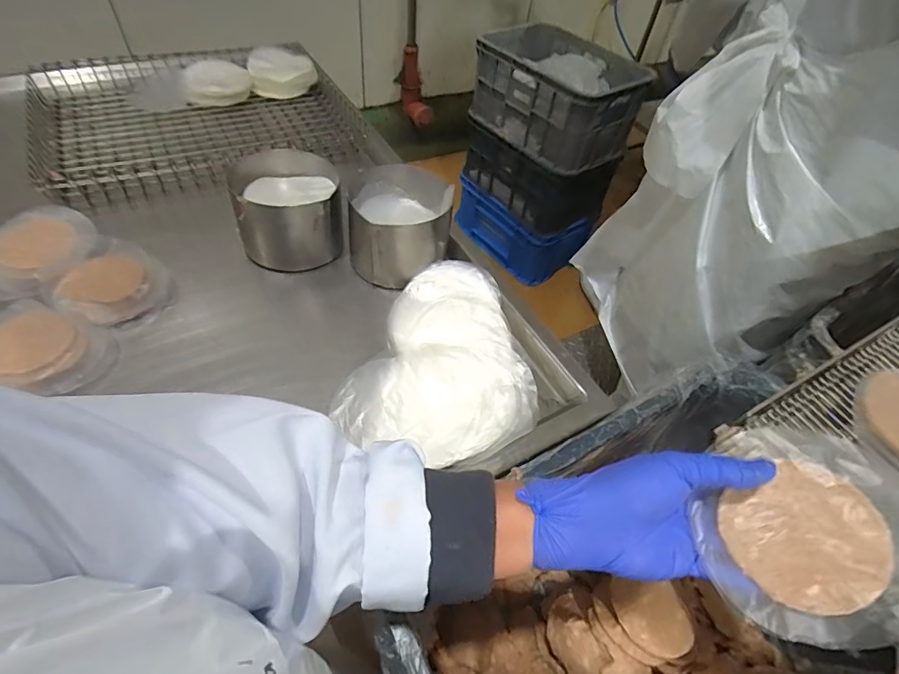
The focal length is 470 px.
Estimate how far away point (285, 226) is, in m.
0.609
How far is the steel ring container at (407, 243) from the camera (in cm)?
66.5
